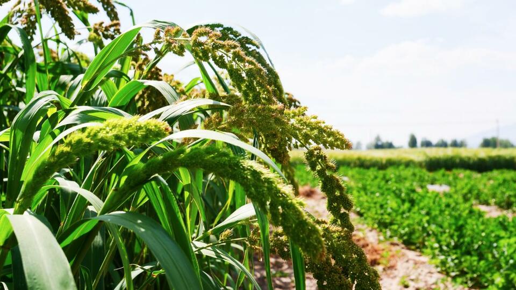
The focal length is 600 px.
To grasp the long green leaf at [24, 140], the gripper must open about 3 centimetres.
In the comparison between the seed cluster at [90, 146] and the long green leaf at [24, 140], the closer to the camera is the seed cluster.
